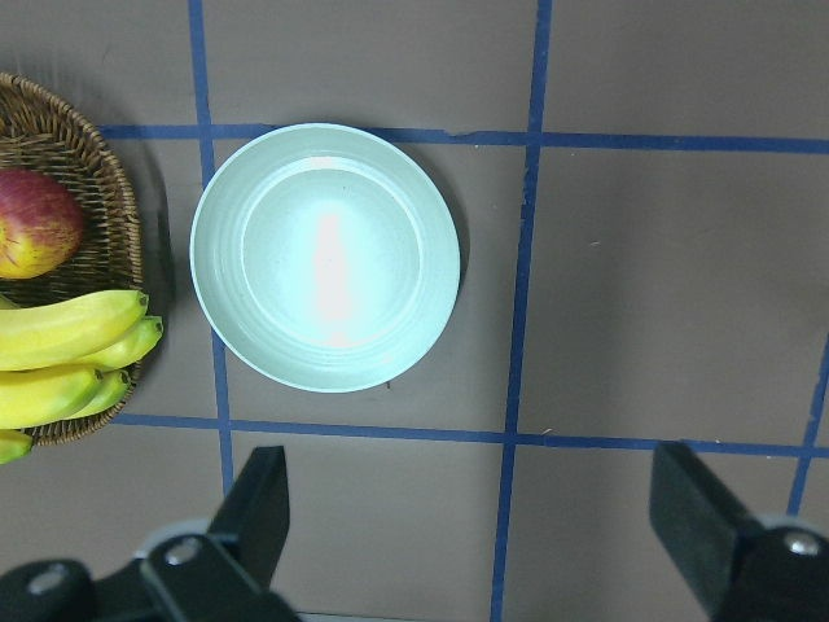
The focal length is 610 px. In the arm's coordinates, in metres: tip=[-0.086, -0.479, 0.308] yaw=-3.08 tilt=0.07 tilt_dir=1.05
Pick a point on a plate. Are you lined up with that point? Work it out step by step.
Plate: pixel (327, 258)
Spot straight below the gripper: (463, 254)
Gap right in the picture ≈ -0.103 m
Gap up in the picture ≈ -0.001 m
Picture right, in the arm's axes = (cos(yaw), sin(yaw)) = (cos(-3.08), sin(-3.08)) = (-0.998, -0.062)
Picture up, in the arm's axes = (-sin(yaw), cos(yaw)) = (0.062, -0.998)
Move = gap right · picture right + gap up · picture up = -0.103 · (-0.998, -0.062) + (-0.001) · (0.062, -0.998) = (0.103, 0.007) m
Target = tip + move = (-0.086, -0.479) + (0.103, 0.007) = (0.017, -0.472) m
Distance to move = √(0.103² + 0.007²) = 0.103 m
Lined up (within 0.02 m)? 0.103 ≥ 0.02, so no
